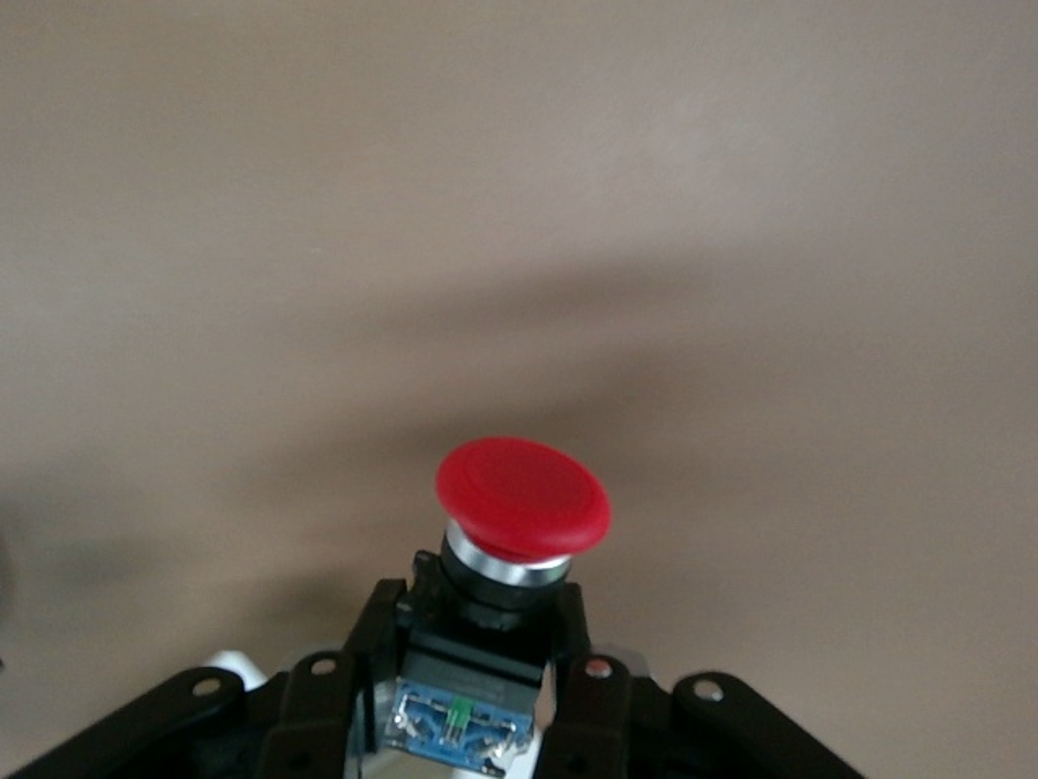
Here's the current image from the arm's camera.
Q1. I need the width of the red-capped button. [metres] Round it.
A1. 0.04 m.

